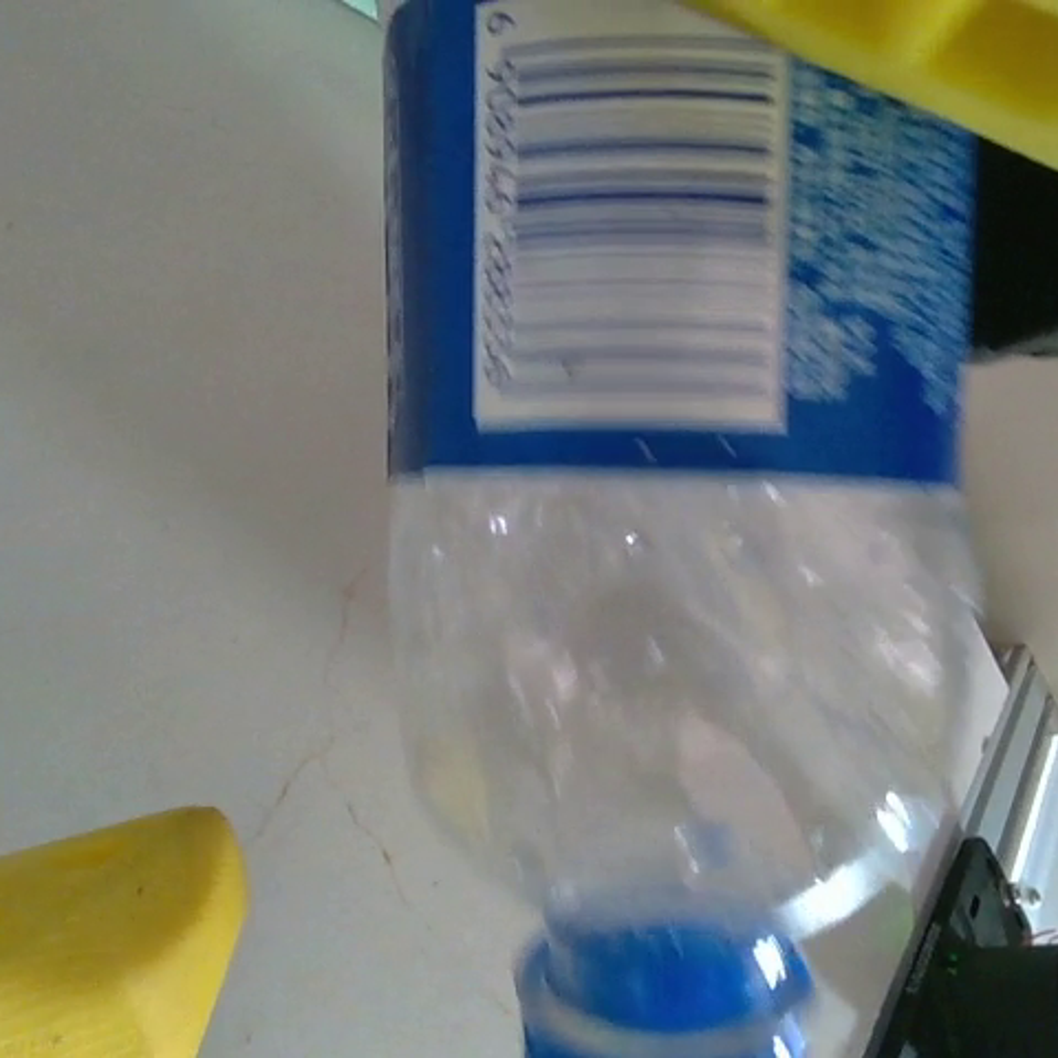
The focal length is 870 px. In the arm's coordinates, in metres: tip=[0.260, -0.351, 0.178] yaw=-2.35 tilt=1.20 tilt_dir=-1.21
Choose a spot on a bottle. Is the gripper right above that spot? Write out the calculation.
Bottle: at (679, 252)
Where the gripper would land: (136, 959)
Gap right in the picture: about -0.037 m, after correcting for the viewing angle (in raw pixels, the point is right of the landing spot)
Gap up in the picture: about 0.036 m
Picture right, in the arm's axes = (cos(yaw), sin(yaw)) = (cos(-2.35), sin(-2.35)) = (-0.703, -0.711)
Picture up, in the arm's axes = (-sin(yaw), cos(yaw)) = (0.711, -0.703)
Move = gap right * picture right + gap up * picture up = -0.037 * (-0.703, -0.711) + 0.036 * (0.711, -0.703) = (0.052, 0.001) m
Target = tip + move = (0.260, -0.351) + (0.052, 0.001) = (0.312, -0.350) m
Distance to move = sqrt(0.052^2 + 0.001^2) = 0.052 m
Lined up (within 0.02 m)? 0.052 >= 0.02, so no
